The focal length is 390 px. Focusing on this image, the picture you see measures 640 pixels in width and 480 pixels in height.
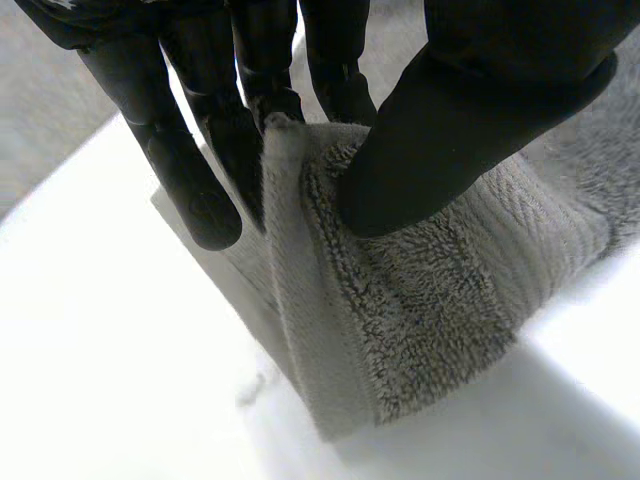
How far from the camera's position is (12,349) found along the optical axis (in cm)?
34.7

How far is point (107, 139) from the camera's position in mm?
555

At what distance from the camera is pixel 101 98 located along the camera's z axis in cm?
59.0

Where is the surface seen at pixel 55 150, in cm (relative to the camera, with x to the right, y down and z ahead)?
(-40.5, -14.2, 59.4)

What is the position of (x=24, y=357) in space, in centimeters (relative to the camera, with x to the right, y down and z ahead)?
(-25.3, 9.8, 33.2)

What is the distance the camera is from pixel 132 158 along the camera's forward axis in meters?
0.467

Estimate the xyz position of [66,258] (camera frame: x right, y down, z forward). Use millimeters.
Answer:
(-261, 16, 400)

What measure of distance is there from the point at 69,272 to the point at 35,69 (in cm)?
34.3

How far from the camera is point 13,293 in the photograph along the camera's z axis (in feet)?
1.362

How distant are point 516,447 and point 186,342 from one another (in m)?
0.210

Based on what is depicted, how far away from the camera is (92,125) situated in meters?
0.602

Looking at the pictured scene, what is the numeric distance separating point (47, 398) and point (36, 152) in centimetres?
44.4

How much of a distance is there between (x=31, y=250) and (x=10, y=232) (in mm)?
121

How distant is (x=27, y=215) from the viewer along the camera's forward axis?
0.542 meters

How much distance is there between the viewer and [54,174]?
1.919 feet

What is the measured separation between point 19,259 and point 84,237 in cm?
12.7

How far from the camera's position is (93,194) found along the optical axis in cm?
46.3
